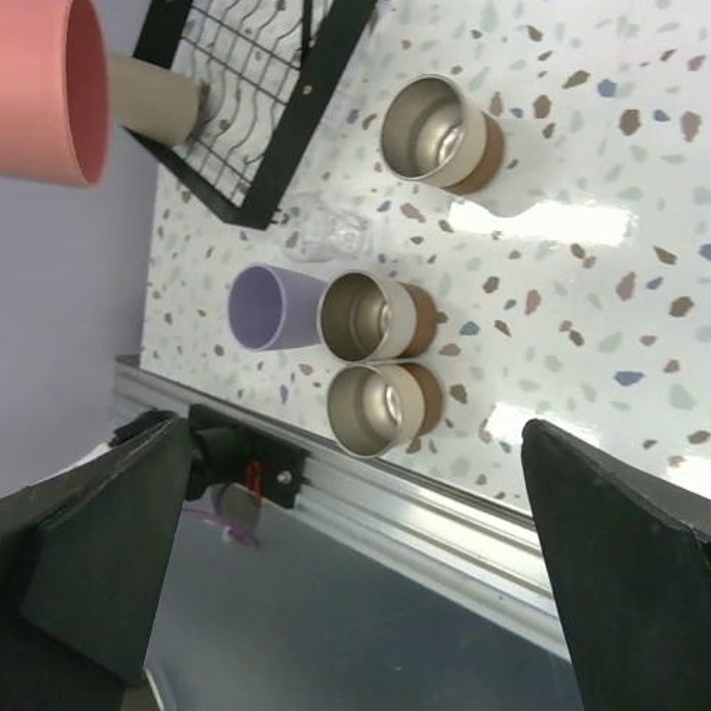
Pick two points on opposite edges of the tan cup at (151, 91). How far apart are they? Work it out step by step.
True size ≈ 7.7 cm
Opposite edges: (137, 132), (160, 67)
Size in the image = √((160 - 137)² + (132 - 67)²) = 69 px
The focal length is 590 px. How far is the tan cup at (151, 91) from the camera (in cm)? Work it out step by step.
Distance from the camera = focal length · true size / size in the image = 590 · 7.7 / 69 = 65.8 cm
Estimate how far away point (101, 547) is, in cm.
9.9
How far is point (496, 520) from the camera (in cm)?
48.8
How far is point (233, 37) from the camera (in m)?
0.67
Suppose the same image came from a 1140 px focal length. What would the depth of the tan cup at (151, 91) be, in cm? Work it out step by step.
Distance from the camera = focal length · true size / size in the image = 1140 · 7.7 / 69 = 127.2 cm
